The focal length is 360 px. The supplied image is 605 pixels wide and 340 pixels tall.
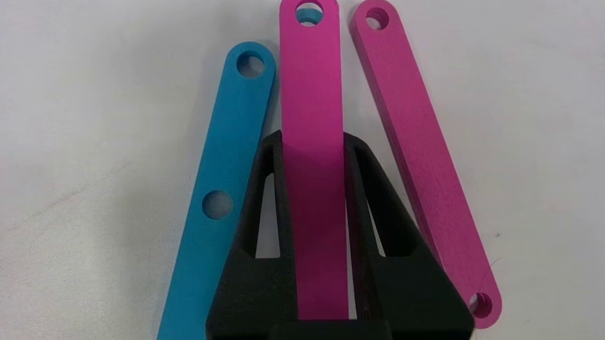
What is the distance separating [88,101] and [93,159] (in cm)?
2.1

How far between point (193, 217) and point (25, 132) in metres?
0.066

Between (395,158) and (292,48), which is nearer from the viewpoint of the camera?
(292,48)

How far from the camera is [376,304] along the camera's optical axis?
0.073 meters

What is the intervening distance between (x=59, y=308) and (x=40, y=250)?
0.020 meters

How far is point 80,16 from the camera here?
126 millimetres

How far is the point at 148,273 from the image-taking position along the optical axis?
122 millimetres

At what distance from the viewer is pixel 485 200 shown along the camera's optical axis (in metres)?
0.145

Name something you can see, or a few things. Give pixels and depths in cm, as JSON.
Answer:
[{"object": "flat pink plastic strip", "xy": [311, 101], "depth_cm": 10.9}]

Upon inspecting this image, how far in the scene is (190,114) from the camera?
12.9 cm

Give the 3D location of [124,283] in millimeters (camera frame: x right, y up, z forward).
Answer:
(-61, -39, 120)

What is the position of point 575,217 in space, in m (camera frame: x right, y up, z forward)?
(0.112, -0.019, 0.151)

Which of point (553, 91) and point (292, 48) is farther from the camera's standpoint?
point (553, 91)

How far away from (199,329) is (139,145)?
0.217 ft

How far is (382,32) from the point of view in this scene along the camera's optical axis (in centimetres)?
13.7

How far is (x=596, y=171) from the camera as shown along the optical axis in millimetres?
155

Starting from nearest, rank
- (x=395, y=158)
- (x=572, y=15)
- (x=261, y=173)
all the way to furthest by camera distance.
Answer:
(x=261, y=173)
(x=395, y=158)
(x=572, y=15)

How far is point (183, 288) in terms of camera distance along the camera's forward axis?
117mm
